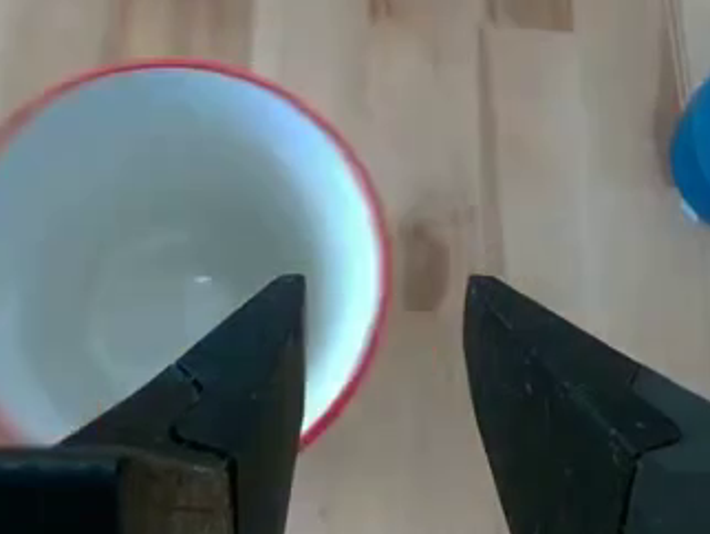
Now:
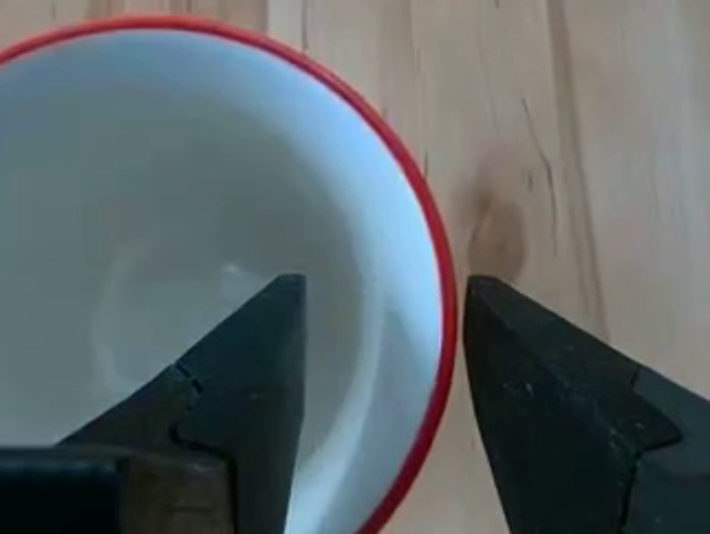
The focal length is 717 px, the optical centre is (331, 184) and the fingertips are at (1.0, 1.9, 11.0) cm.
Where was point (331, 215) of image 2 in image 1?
[300, 231]
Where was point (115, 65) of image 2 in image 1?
[159, 100]
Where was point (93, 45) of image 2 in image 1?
[140, 79]
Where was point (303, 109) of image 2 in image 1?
[290, 140]
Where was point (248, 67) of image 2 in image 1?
[254, 104]
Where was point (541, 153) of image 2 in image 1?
[465, 197]
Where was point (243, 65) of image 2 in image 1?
[251, 102]
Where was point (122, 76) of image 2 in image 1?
[162, 109]
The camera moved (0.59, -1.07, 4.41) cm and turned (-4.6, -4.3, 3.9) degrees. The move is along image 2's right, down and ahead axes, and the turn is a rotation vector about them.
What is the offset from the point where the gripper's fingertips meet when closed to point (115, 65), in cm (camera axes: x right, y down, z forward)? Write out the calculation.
Match in image 1: (159, 100)
Lens distortion: small
Without the rotation = (159, 100) rotated by (4.6, 4.3, -3.9) degrees = (206, 53)
Parallax in x = 206 - 115 = 91 px
Pixels from centre = 206 - 331 = -125 px
Depth = (focal length * move right - pixels from centre * move ahead) / parallax = (717 * 0.59 - (-125) * 4.41) / 91 = (423.03 - (-551.25)) / 91 = 974.28 / 91 = 10.7 cm
Right of the camera = (x - centre x) * depth / focal length = (115 - 331) * 10.7 / 717 = -3.2 cm
Down from the camera = (y - centre y) * depth / focal length = (65 - 184) * 10.7 / 717 = -1.8 cm
Offset = (right, down, depth) - fingertips = (-3.2, -1.8, 10.7) - (1.0, 1.9, 11.0) = (-4.2, -3.7, -0.3) cm
Between the fingers? no
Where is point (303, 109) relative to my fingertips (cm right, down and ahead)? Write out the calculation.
Match in image 1: (290, 140)
Lens distortion: small
Without the rotation = (290, 140) rotated by (4.6, 4.3, -3.9) degrees = (339, 83)
Parallax in x = 339 - 303 = 36 px
Pixels from centre = 339 - 331 = 8 px
Depth = (focal length * move right - pixels from centre * move ahead) / parallax = (717 * 0.59 - 8 * 4.41) / 36 = (423.03 - 35.28) / 36 = 387.75 / 36 = 10.8 cm
Right of the camera = (x - centre x) * depth / focal length = (303 - 331) * 10.8 / 717 = -0.4 cm
Down from the camera = (y - centre y) * depth / focal length = (109 - 184) * 10.8 / 717 = -1.1 cm
Offset = (right, down, depth) - fingertips = (-0.4, -1.1, 10.8) - (1.0, 1.9, 11.0) = (-1.4, -3.0, -0.2) cm
Between the fingers? no
